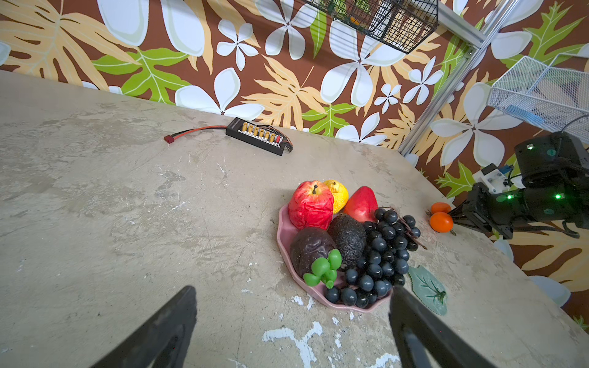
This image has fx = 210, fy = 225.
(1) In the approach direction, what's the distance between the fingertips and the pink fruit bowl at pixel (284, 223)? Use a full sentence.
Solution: The approach depth from the fingertips to the pink fruit bowl at pixel (284, 223) is about 7.7 inches.
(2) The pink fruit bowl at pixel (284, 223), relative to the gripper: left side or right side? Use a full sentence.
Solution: In this image, the pink fruit bowl at pixel (284, 223) sits on the gripper's left.
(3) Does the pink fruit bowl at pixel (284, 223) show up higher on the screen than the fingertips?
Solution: Yes.
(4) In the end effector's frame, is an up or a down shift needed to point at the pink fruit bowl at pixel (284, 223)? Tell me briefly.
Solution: Move down.
